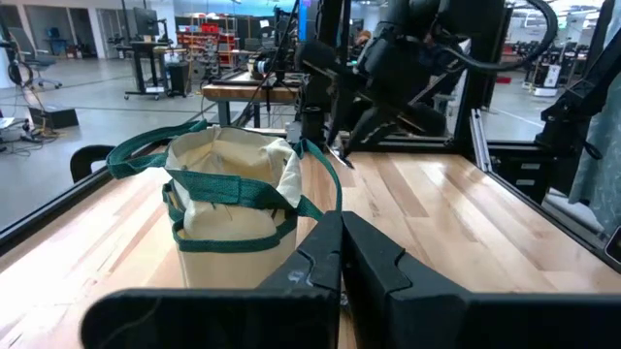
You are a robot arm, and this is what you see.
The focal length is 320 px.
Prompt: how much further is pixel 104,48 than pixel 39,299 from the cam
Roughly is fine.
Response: Behind pixel 39,299, at a greater camera distance, sits pixel 104,48, by 4.1 m.

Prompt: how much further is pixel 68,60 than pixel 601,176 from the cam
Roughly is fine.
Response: Behind pixel 601,176, at a greater camera distance, sits pixel 68,60, by 3.9 m.

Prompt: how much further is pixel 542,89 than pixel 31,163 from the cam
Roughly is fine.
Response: Behind pixel 31,163, at a greater camera distance, sits pixel 542,89, by 1.2 m.

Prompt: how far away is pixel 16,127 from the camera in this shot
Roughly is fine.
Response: As far as I can tell, pixel 16,127 is 3.0 m from the camera.

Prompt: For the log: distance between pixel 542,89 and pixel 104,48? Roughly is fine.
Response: The distance separating pixel 542,89 and pixel 104,48 is roughly 5.8 m.

